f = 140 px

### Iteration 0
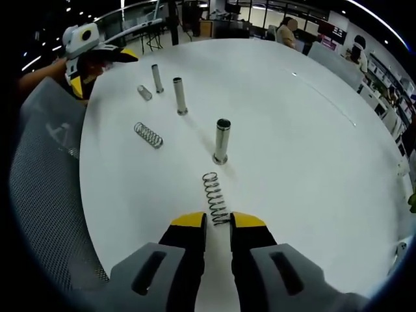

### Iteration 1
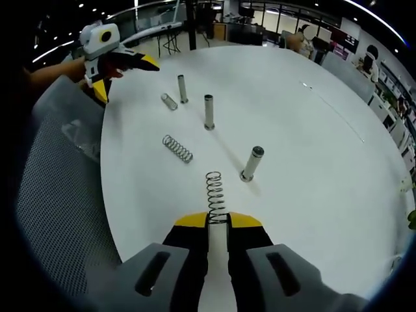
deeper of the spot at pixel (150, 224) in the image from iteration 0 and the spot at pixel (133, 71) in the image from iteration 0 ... the spot at pixel (133, 71) in the image from iteration 0

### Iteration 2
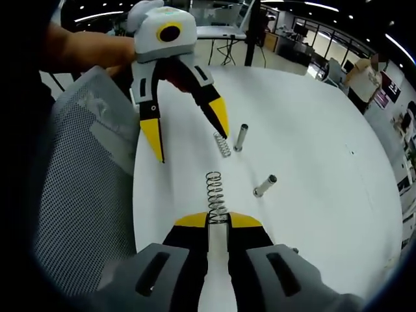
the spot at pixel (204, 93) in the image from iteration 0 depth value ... 233 millimeters

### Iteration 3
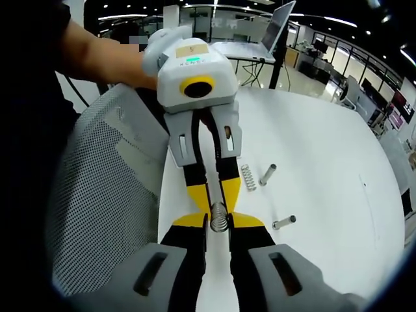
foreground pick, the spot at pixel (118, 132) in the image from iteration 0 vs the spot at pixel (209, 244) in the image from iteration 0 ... the spot at pixel (209, 244) in the image from iteration 0
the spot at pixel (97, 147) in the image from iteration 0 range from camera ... 166 millimeters
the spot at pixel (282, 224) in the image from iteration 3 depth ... 170 millimeters
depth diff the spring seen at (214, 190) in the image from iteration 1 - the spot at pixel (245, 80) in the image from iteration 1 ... -161 millimeters
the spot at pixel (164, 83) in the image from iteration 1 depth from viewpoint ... 319 millimeters
